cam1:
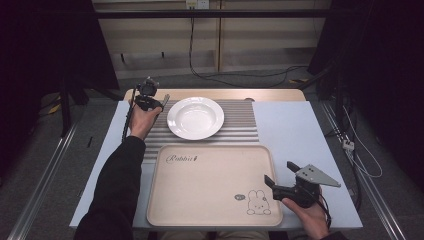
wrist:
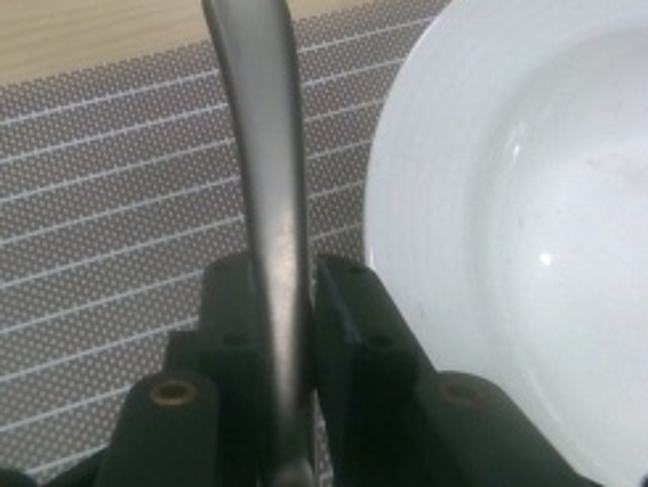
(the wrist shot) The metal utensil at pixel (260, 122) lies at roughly 0.099 meters from the camera.
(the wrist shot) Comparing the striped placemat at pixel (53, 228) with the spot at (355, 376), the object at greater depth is the striped placemat at pixel (53, 228).
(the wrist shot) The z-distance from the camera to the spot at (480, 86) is 0.164 meters.
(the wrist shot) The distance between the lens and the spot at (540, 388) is 0.160 meters.
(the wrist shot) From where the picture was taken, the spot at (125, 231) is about 0.160 meters away.
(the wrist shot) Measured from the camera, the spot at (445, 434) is 0.064 meters away.
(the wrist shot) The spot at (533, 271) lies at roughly 0.174 meters from the camera.
